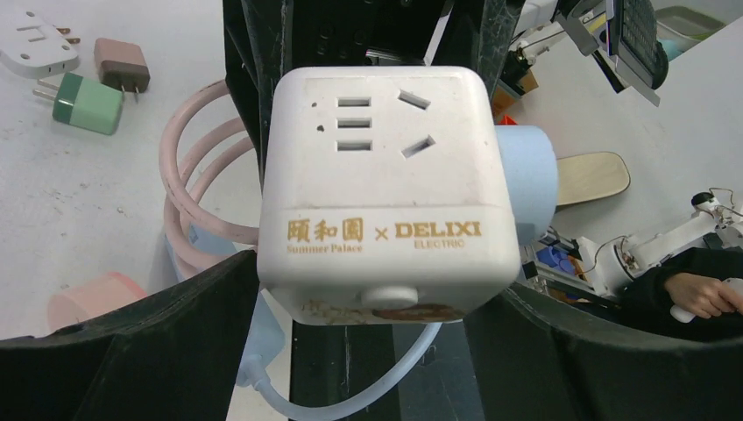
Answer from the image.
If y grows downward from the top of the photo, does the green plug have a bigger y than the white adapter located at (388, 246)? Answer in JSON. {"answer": "no"}
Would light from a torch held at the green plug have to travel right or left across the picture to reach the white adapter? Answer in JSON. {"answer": "right"}
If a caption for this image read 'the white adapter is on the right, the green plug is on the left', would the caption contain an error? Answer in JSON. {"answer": "no"}
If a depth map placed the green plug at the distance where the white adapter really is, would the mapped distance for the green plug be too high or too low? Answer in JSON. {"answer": "too low"}
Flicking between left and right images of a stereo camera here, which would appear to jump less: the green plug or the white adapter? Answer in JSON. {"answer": "the green plug"}
